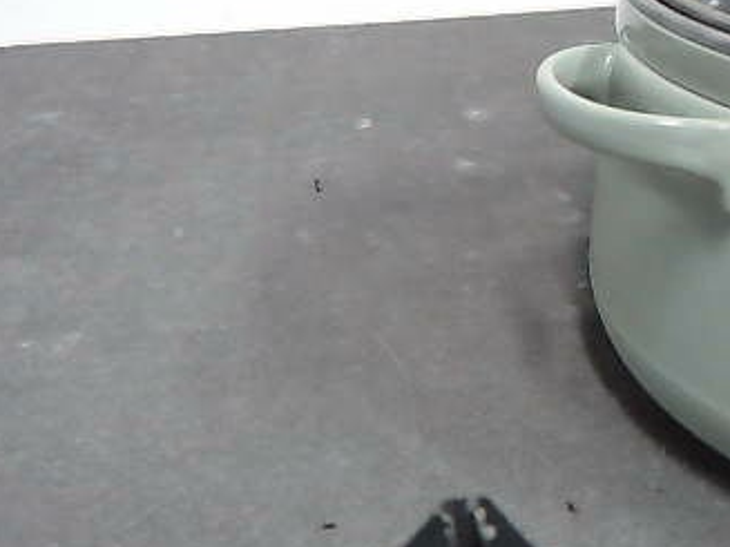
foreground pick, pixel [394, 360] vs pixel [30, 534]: pixel [30, 534]
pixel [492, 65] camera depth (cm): 65.9
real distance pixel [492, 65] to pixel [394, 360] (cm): 33.3
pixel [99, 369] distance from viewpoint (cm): 39.1
